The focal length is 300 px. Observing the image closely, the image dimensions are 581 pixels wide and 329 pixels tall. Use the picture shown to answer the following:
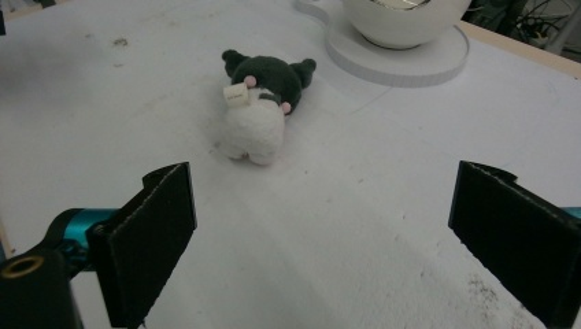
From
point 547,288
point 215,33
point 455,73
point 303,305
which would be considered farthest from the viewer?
point 215,33

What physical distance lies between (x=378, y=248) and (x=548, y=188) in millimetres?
152

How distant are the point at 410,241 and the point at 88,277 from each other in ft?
0.71

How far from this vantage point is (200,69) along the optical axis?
1.104 ft

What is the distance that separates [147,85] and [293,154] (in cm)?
18.6

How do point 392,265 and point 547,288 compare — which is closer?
point 547,288

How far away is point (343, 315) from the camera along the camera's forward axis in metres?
0.18

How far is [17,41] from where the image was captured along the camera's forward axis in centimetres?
38.5

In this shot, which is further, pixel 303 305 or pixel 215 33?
pixel 215 33

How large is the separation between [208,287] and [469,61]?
0.36 m

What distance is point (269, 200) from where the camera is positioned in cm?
22.7

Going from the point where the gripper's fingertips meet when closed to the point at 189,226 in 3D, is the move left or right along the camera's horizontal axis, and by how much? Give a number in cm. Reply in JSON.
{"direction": "left", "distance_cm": 4.1}

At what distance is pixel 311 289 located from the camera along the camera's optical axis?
18.6 cm

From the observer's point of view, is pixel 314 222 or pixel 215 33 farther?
pixel 215 33

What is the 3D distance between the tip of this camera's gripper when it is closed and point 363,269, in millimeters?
109

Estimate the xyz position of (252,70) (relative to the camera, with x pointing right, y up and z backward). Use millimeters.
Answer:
(-30, 77, -242)

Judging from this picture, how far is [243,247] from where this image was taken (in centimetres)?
20.2

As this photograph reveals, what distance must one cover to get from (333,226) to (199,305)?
0.333ft

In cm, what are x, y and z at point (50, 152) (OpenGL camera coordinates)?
(-21.2, 1.1, -26.1)

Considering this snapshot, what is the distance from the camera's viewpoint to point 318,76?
328 millimetres

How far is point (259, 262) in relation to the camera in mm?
196

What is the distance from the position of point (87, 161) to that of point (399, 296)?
26.6 centimetres

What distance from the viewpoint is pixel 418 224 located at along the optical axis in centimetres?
21.5

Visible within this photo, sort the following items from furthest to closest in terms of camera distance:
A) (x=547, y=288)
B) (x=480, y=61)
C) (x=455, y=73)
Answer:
(x=480, y=61), (x=455, y=73), (x=547, y=288)

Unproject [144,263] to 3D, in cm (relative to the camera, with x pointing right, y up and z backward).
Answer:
(-3.4, -2.3, -6.9)

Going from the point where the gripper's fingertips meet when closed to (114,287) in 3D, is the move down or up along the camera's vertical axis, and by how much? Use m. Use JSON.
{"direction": "down", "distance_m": 0.017}

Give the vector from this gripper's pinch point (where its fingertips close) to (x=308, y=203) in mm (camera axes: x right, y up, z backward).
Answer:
(6, -21, -114)
